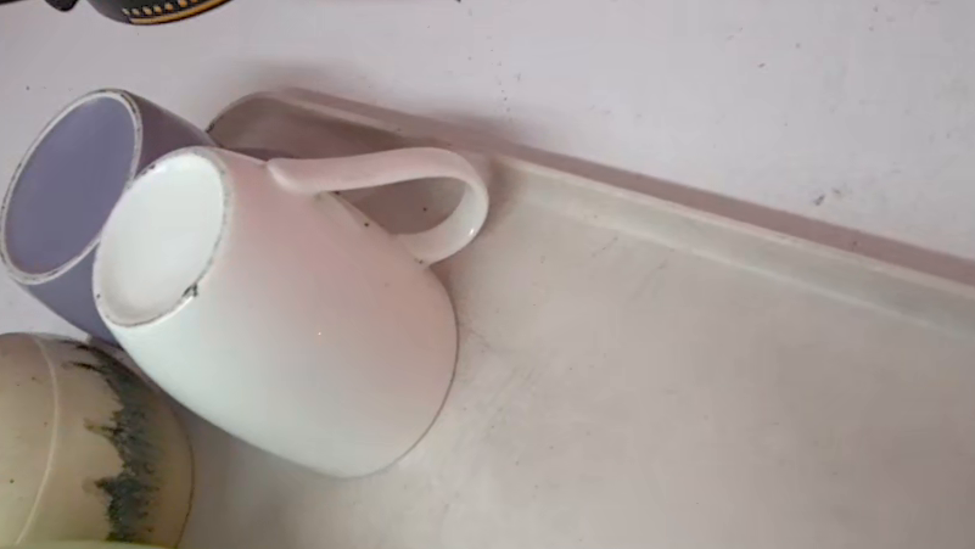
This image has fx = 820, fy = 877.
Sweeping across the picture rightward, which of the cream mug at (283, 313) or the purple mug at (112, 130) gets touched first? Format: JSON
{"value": "the purple mug"}

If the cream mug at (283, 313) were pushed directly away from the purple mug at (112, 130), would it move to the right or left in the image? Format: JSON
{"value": "right"}

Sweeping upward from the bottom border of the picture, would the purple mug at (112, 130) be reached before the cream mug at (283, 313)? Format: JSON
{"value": "no"}

